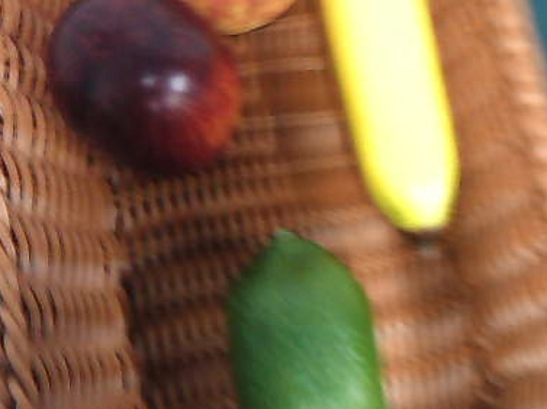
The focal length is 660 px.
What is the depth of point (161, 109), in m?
0.216
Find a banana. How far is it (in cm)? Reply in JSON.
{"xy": [389, 84], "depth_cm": 24.7}
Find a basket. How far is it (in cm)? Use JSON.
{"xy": [29, 318], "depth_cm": 20.0}
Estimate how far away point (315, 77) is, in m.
0.282
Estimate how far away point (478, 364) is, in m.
0.267
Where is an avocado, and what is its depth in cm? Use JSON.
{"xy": [308, 363], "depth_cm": 20.8}
